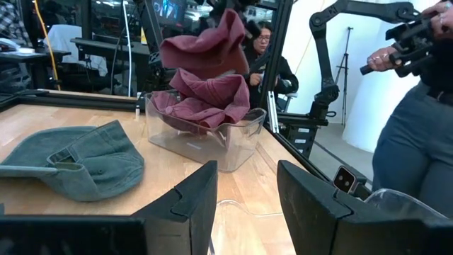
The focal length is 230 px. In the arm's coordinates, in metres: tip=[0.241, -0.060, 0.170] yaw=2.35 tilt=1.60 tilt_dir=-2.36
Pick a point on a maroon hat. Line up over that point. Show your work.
Maroon hat: pixel (204, 67)
Going straight down, the gripper lands: below the image
Offset right in the image ≈ -0.067 m
Offset up in the image ≈ 0.439 m
Image right, in the arm's axes = (cos(yaw), sin(yaw)) = (cos(2.35), sin(2.35)) = (-0.703, 0.711)
Image up, in the arm's axes = (-sin(yaw), cos(yaw)) = (-0.711, -0.703)
Move = offset right * image right + offset up * image up = -0.067 * (-0.703, 0.711) + 0.439 * (-0.711, -0.703) = (-0.265, -0.356) m
Goal = tip + move = (0.241, -0.060) + (-0.265, -0.356) = (-0.024, -0.416) m
Distance to move = sqrt((-0.265)^2 + (-0.356)^2) = 0.444 m
Lined up already (within 0.02 m)? 0.444 >= 0.02, so no
